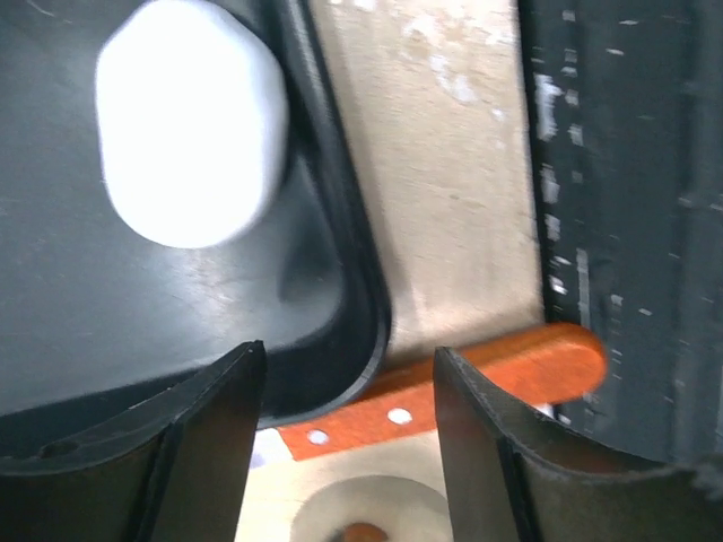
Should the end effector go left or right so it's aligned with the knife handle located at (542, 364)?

Right.

